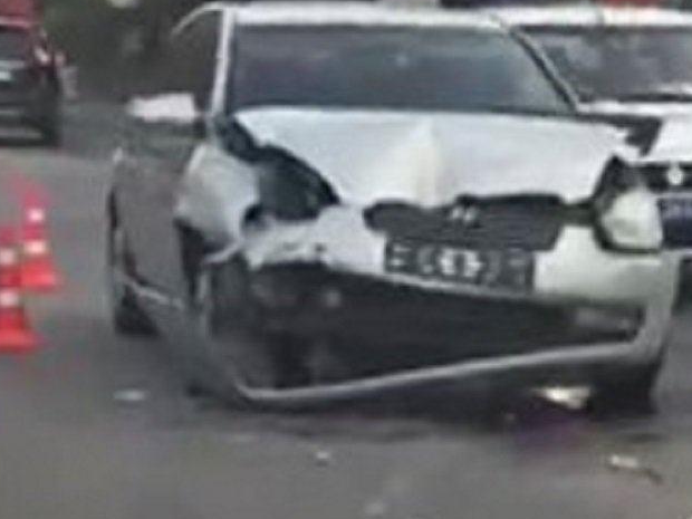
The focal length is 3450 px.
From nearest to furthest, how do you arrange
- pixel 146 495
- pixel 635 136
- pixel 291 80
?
pixel 146 495
pixel 291 80
pixel 635 136

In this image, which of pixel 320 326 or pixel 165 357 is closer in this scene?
pixel 320 326

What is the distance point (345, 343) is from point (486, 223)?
25.5 inches

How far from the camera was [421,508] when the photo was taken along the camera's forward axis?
10281 millimetres

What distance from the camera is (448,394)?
1261cm

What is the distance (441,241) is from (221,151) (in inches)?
45.5

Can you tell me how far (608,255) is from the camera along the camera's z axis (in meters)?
12.1

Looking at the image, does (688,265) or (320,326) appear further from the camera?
(688,265)

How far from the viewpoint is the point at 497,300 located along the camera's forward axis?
12020 mm

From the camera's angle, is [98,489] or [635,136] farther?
[635,136]

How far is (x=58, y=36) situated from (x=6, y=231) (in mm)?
38679

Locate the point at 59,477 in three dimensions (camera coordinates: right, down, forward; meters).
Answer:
(-0.91, 0.69, 11.03)

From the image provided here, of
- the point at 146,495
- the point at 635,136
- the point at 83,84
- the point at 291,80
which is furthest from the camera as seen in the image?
the point at 83,84

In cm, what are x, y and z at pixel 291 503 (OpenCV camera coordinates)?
(-16, 73, 1035)

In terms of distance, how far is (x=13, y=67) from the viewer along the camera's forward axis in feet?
133

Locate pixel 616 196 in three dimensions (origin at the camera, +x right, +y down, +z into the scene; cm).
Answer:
(97, -22, 1228)

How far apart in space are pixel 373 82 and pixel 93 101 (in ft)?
102

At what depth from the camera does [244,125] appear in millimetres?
12725

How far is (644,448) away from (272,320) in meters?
1.42

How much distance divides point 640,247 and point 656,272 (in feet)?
0.43

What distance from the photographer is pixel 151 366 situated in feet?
46.7

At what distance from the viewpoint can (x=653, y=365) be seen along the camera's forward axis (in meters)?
12.4

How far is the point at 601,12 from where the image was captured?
19269 millimetres
